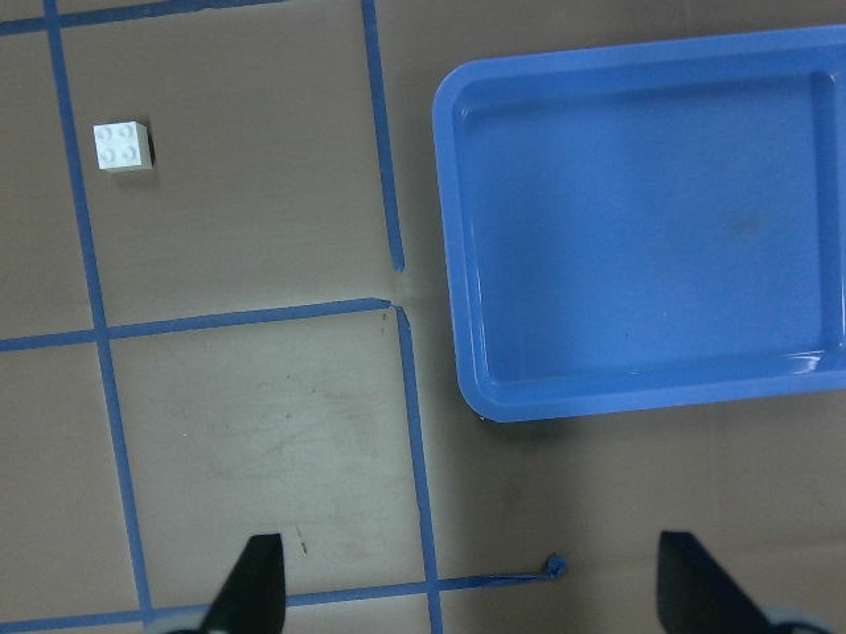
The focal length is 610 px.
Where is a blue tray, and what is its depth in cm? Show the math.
Location: (641, 194)
Edges: (636, 45), (671, 404)
Apparent span = √((671 - 636)² + (404 - 45)²) = 361 px
True span ≈ 26.2 cm
Distance from the camera = focal length × true span / apparent span = 610 × 26.2 / 361 = 44.3 cm
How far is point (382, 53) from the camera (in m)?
0.466
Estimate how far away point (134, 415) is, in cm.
49.4
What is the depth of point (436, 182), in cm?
47.5
